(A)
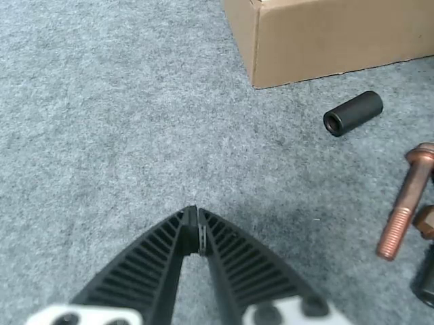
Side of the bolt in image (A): right.
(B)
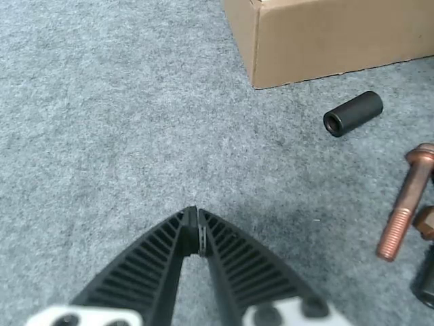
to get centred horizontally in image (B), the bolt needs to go left.
